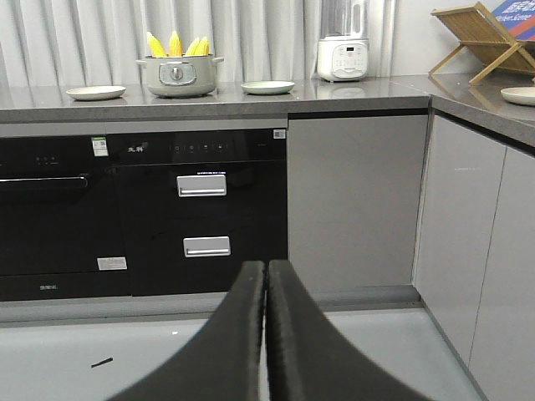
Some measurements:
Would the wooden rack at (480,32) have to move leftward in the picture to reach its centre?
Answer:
yes
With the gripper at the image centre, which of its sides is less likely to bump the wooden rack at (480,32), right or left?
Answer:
left
